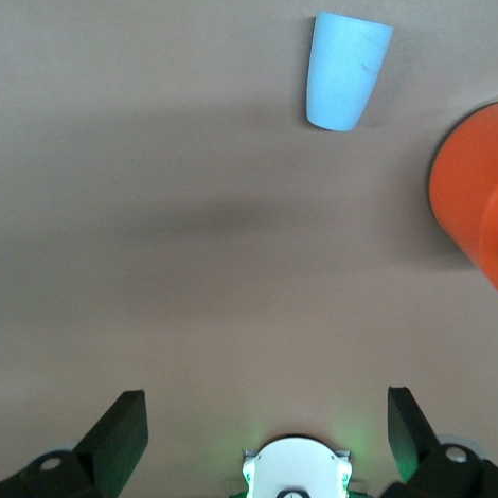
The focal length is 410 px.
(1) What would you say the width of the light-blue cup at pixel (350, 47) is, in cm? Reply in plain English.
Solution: The light-blue cup at pixel (350, 47) is approximately 6.8 centimetres in width.
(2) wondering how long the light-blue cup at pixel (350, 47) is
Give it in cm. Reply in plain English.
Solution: Based on the photo, the length of the light-blue cup at pixel (350, 47) is estimated at 10.9 centimetres.
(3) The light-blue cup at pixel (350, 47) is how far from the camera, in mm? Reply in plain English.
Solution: The light-blue cup at pixel (350, 47) has a depth from the camera of 388 millimetres.
